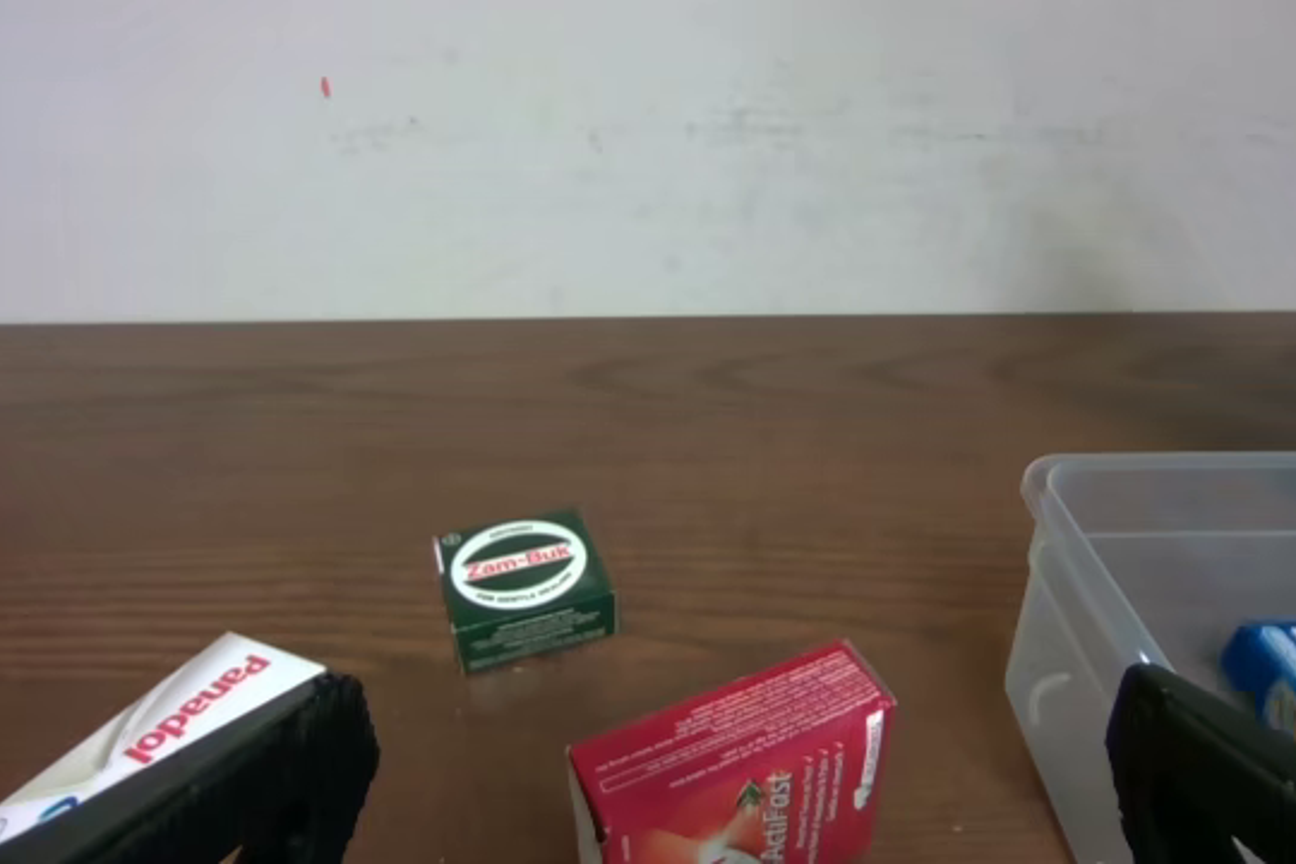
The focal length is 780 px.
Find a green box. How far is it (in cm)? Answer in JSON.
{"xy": [529, 591], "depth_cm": 31.4}
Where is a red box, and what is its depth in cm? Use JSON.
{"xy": [735, 778], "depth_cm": 19.6}
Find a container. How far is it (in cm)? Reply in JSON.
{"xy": [1189, 541], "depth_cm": 28.9}
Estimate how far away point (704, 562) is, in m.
0.369
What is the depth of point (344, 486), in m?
0.414
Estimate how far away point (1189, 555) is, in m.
0.292
